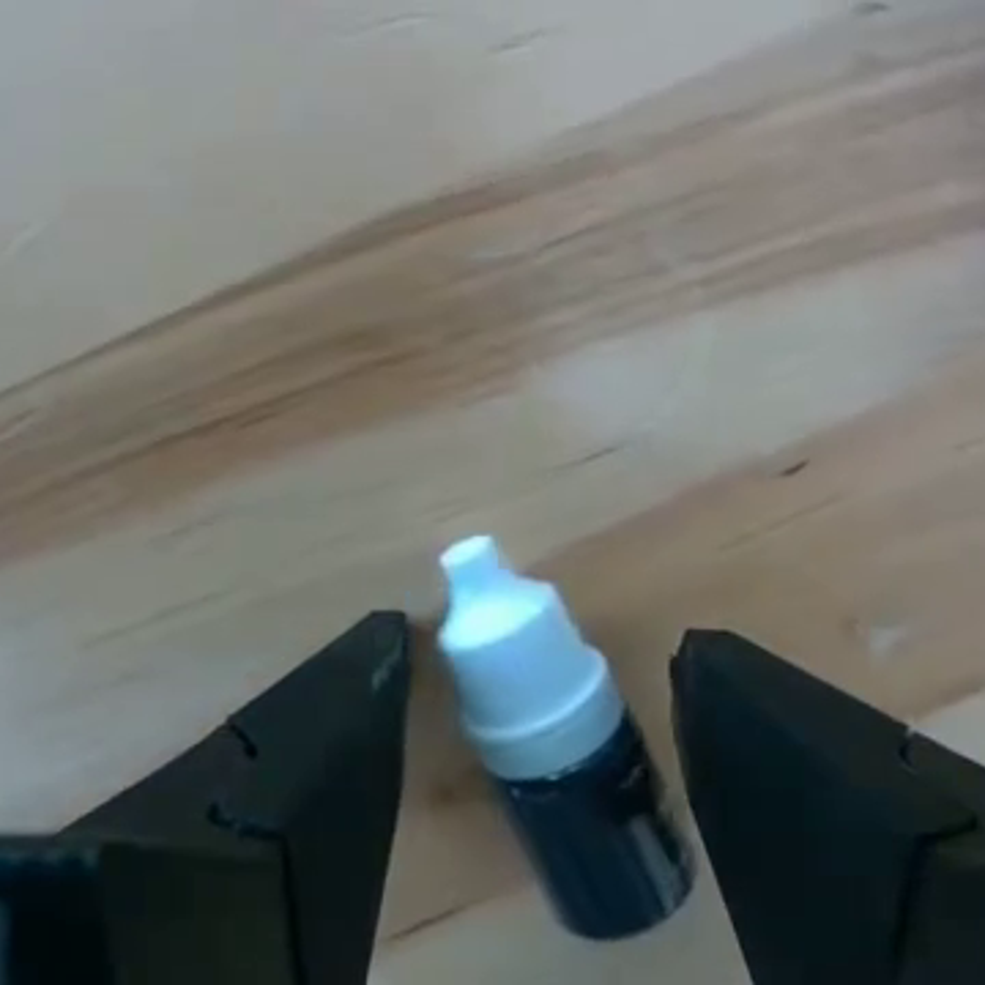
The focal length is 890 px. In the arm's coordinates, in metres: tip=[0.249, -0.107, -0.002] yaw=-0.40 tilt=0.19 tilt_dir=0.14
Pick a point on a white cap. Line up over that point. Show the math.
White cap: at (543, 707)
Going straight down, the gripper lands at: (543, 655)
Offset right in the picture ≈ -0.004 m
Offset up in the picture ≈ -0.001 m
Picture right, in the arm's axes = (cos(yaw), sin(yaw)) = (cos(-0.40), sin(-0.40)) = (0.921, -0.389)
Picture up, in the arm's axes = (-sin(yaw), cos(yaw)) = (0.389, 0.921)
Move = offset right × picture right + offset up × picture up = -0.004 × (0.921, -0.389) + (-0.001) × (0.389, 0.921) = (-0.004, 0.001) m
Target = tip + move = (0.249, -0.107) + (-0.004, 0.001) = (0.245, -0.106) m
Length of the move = √((-0.004)² + 0.001²) = 0.004 m
Lined up before the move (within 0.02 m)? 0.004 < 0.02, so yes
